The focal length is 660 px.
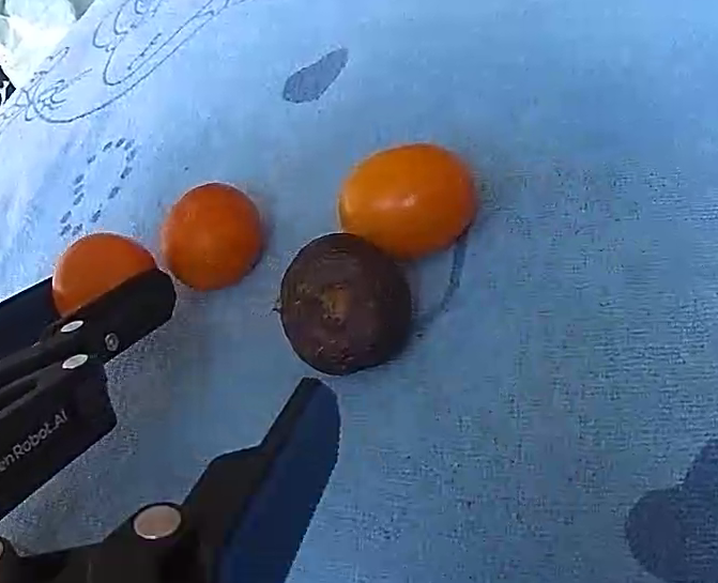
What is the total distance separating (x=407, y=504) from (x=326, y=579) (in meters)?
0.031

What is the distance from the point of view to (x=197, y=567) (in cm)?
7.9

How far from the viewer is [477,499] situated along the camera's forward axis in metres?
0.161

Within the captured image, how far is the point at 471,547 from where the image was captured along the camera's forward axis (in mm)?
154

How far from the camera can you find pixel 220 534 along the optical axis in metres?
0.084

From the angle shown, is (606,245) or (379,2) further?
(379,2)

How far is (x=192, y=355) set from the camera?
0.230 metres

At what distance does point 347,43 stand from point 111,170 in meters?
0.140

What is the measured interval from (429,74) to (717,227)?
144 millimetres

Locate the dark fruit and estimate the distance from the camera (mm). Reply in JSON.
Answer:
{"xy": [346, 303], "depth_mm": 188}

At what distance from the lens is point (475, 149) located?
23.3 cm

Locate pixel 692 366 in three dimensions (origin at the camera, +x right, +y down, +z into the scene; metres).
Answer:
(0.085, 0.021, 0.154)

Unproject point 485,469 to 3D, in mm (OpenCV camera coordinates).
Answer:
(31, 46, 165)

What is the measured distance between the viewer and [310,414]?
0.373 feet

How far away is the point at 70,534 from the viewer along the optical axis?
0.680ft

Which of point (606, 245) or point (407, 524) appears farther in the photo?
point (606, 245)

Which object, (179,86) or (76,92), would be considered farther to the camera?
(76,92)

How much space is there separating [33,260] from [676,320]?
29.7 cm
